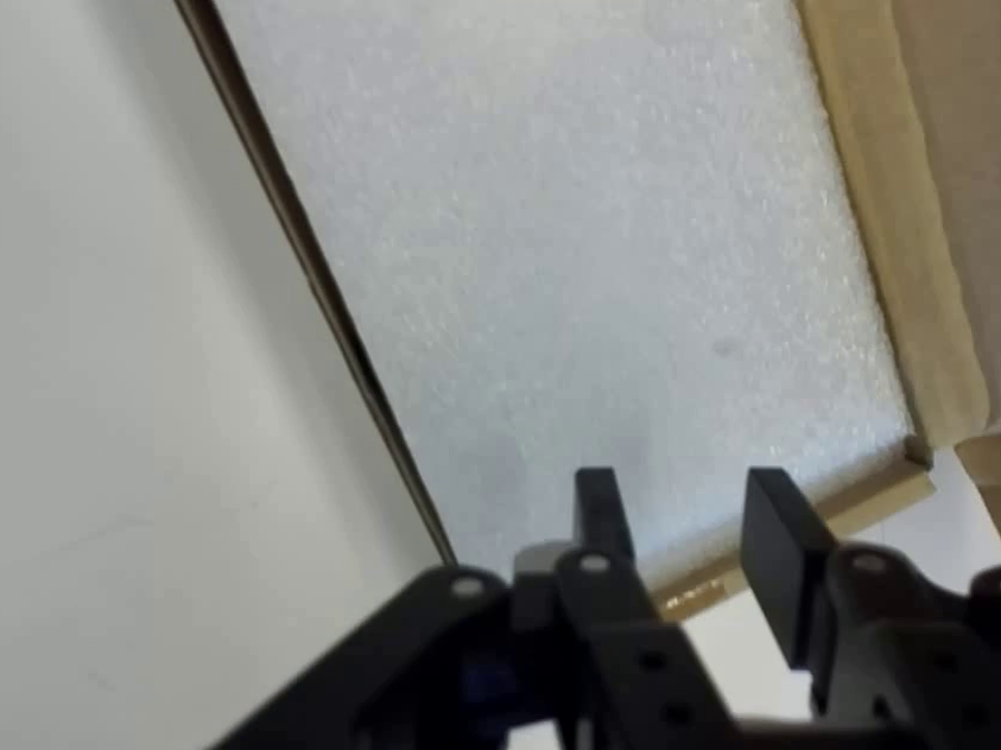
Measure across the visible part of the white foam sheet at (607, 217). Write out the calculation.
True size ≈ 13.1 cm
Edge pixels: (357, 325), (826, 124)
Size in pixels = √((826 − 357)² + (325 − 124)²) = 510 px
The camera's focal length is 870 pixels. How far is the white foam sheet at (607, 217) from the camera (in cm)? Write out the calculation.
Depth = focal length × true size ÷ size in pixels = 870 × 13.1 ÷ 510 = 22.3 cm
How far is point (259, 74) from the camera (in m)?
0.20
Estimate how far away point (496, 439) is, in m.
0.23
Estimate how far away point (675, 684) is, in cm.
9.4
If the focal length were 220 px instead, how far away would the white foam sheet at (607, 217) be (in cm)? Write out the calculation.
Depth = focal length × true size ÷ size in pixels = 220 × 13.1 ÷ 510 = 5.7 cm
